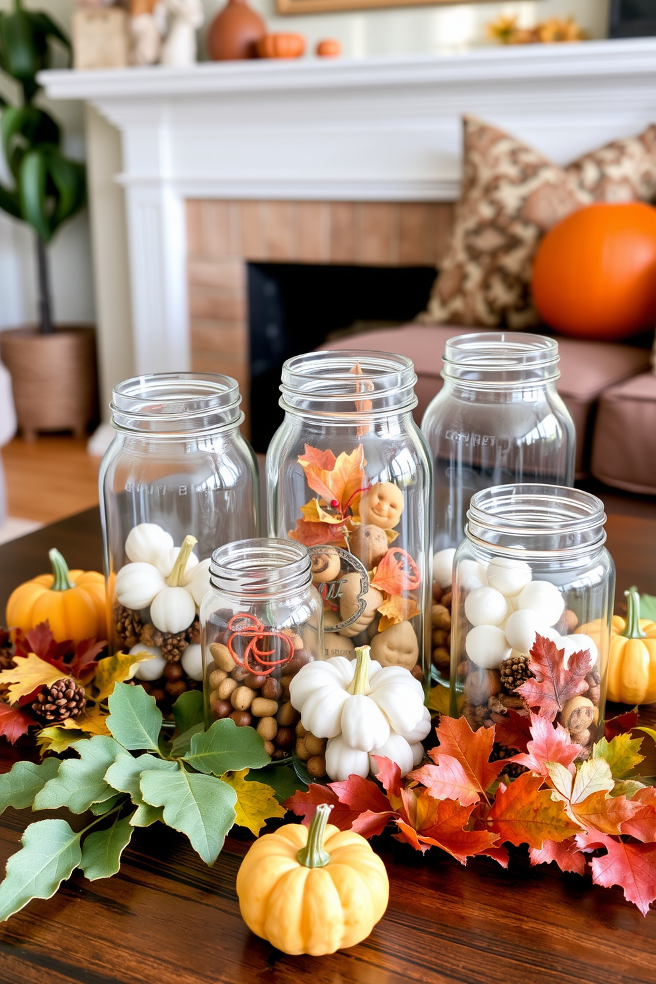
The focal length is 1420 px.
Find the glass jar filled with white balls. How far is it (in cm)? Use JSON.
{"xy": [533, 612], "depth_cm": 77.4}
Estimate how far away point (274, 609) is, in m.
0.781
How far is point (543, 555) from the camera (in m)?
0.770
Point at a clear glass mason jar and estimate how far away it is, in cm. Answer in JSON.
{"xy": [358, 499], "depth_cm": 83.0}
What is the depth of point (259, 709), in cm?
78.1
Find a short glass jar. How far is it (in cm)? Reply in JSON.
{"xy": [170, 514], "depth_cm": 89.5}
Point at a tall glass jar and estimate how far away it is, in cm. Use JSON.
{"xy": [489, 438], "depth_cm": 93.8}
